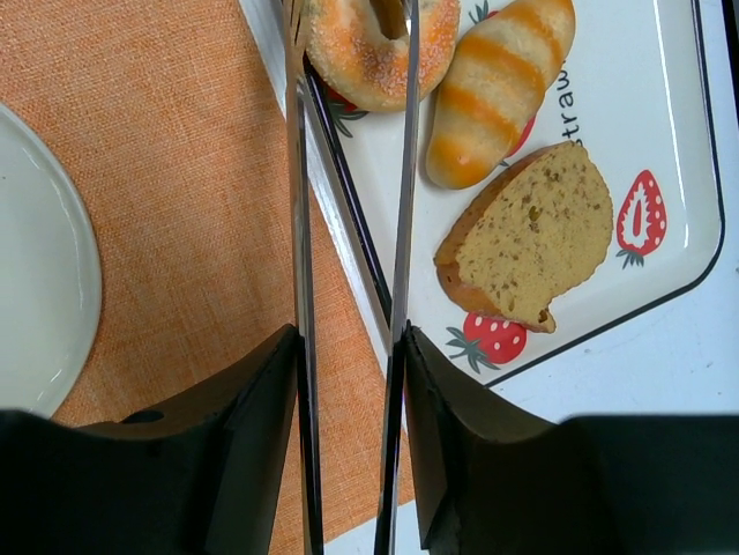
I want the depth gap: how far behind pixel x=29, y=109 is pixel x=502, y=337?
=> 9.8cm.
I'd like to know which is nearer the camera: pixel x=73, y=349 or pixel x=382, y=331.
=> Pixel x=73, y=349.
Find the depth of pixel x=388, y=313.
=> 26.7cm.
